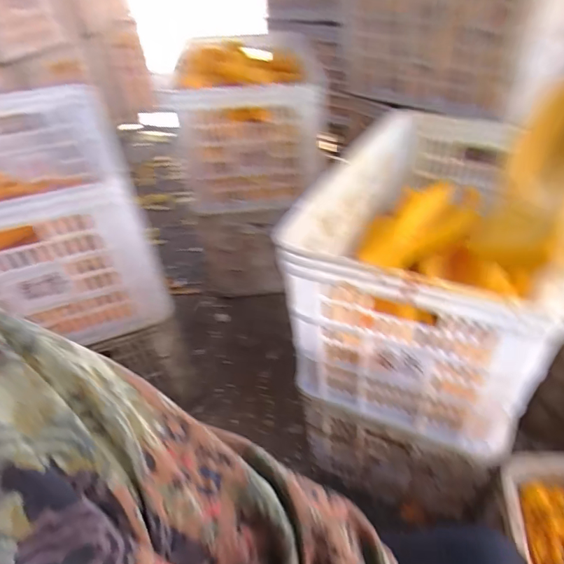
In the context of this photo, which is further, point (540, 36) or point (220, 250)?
point (220, 250)

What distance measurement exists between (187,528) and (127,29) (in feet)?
6.436

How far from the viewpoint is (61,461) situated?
0.168 m

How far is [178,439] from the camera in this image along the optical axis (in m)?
0.223

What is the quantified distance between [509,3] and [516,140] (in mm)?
251

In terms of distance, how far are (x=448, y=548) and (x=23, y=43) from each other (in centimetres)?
172.2

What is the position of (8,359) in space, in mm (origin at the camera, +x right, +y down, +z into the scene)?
(-99, 31, 172)

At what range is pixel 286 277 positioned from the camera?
0.571m

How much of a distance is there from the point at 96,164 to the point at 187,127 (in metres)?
0.223

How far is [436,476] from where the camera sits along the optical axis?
66.2 centimetres

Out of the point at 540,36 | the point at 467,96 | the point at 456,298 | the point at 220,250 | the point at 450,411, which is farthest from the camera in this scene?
the point at 220,250

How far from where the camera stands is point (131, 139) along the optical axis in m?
2.394

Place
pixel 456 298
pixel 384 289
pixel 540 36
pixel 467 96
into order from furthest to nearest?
1. pixel 467 96
2. pixel 540 36
3. pixel 384 289
4. pixel 456 298

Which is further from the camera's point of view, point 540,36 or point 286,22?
point 286,22

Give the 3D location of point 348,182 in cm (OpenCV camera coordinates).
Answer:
(11.3, -14.7, 69.9)

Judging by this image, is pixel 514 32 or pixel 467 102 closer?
pixel 514 32

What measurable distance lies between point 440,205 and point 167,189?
1.353 m

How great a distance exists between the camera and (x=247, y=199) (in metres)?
1.187

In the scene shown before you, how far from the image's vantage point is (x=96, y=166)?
3.613 ft

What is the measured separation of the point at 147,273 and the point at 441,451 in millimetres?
638

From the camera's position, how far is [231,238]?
1.311 metres

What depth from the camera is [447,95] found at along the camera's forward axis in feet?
3.356

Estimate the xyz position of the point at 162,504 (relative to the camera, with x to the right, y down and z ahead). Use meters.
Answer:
(-0.055, 0.105, 0.195)
